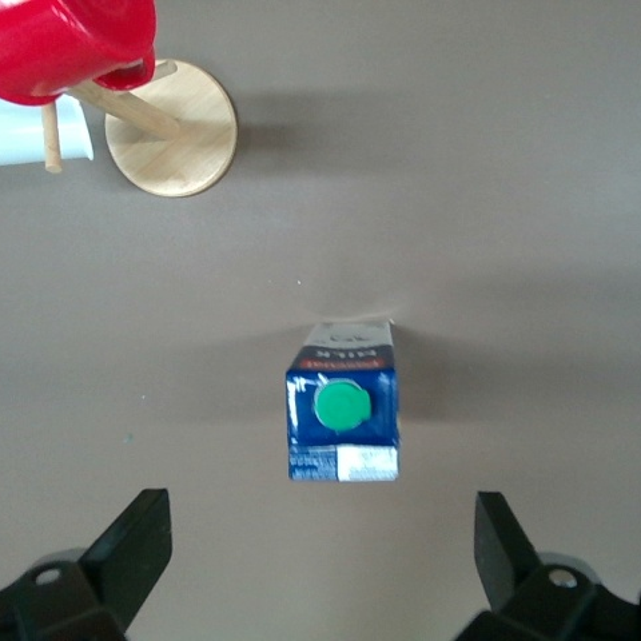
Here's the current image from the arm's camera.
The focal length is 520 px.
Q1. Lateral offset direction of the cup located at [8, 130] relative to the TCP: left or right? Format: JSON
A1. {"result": "left"}

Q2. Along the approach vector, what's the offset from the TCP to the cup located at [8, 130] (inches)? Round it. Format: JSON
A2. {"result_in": 7}

